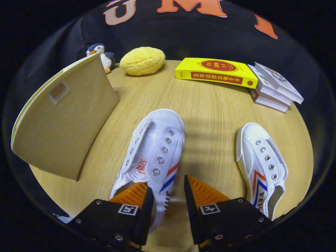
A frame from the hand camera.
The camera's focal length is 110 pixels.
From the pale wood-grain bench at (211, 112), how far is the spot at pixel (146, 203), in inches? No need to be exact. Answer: I'd say 10in.
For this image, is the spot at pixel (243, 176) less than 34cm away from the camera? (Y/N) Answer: Y
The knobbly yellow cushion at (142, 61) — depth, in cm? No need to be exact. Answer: Close to 31cm.
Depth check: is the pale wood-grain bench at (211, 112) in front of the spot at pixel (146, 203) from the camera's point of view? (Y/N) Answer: N
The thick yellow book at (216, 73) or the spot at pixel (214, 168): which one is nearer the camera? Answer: The spot at pixel (214, 168).
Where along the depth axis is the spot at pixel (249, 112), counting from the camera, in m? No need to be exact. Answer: 0.25m, roughly.
